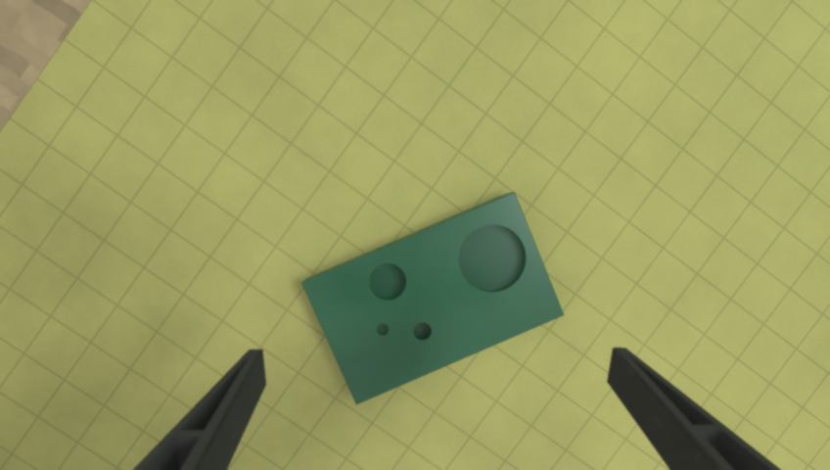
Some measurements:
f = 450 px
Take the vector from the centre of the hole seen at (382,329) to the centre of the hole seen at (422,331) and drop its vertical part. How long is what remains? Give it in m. 0.017
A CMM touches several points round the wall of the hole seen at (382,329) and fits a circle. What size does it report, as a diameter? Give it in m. 0.005
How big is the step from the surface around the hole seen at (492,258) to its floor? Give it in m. 0.004
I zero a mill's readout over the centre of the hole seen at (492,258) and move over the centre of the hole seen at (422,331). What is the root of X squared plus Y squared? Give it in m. 0.043
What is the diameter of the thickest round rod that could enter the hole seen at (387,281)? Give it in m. 0.016
